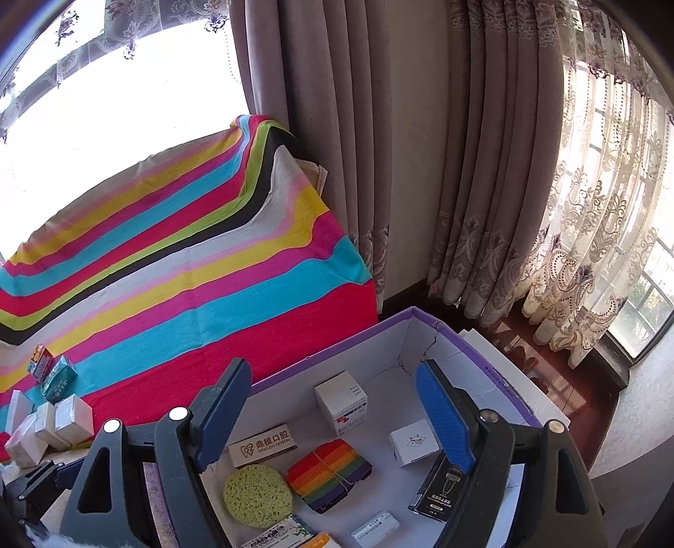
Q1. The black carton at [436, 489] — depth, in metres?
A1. 0.183 m

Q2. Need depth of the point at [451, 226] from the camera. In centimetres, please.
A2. 81.5 cm

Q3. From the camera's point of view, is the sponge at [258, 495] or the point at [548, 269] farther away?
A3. the point at [548, 269]

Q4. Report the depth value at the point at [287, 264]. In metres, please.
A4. 0.329 m

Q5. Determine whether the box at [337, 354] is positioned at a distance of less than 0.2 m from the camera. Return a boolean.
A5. false

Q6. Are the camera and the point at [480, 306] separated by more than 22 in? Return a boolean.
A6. true

